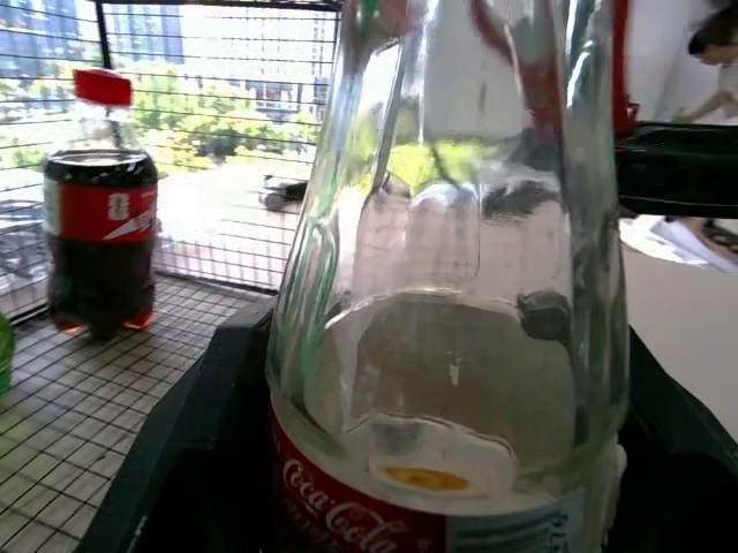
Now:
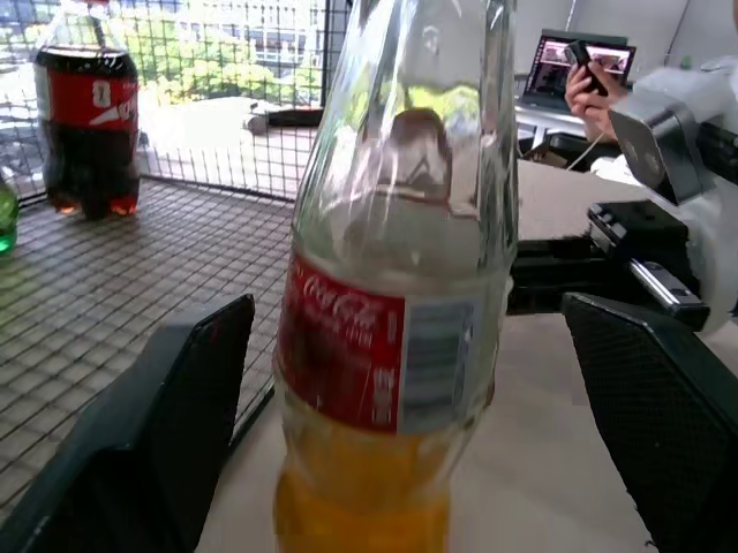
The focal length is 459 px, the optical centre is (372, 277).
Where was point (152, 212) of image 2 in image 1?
[168, 326]
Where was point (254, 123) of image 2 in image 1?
[269, 201]
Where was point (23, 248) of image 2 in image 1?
[18, 390]
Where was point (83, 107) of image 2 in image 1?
[97, 222]
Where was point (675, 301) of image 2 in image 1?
out of view
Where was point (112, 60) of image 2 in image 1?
[131, 165]
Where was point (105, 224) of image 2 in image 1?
[114, 345]
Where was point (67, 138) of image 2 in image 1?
[76, 255]
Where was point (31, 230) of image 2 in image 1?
[29, 362]
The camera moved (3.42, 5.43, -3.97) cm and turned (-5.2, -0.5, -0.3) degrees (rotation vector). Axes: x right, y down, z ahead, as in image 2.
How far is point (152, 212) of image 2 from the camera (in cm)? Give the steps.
Same point in image 1: (168, 326)
Lens distortion: small
With the camera's turn undone = (168, 326) rotated by (5.2, 0.5, 0.3) degrees = (174, 283)
Shift in y = 283 - 212 = 71 px
Pixels from centre = 283 - 277 = 6 px
Depth = (focal length · move down - pixels from centre · move ahead) / shift = (459 · 5.43 - 6 · (-3.97)) / 71 = (2492.37 - (-23.82)) / 71 = 2516.19 / 71 = 35.4 cm
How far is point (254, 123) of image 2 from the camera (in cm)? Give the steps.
Same point in image 1: (269, 201)
Lens distortion: small
With the camera's turn undone = (269, 201) rotated by (5.2, 0.5, 0.3) degrees = (272, 157)
Shift in y = 157 - 123 = 34 px
Pixels from centre = 157 - 277 = -120 px
Depth = (focal length · move down - pixels from centre · move ahead) / shift = (459 · 5.43 - (-120) · (-3.97)) / 34 = (2492.37 - 476.4) / 34 = 2015.97 / 34 = 59.3 cm
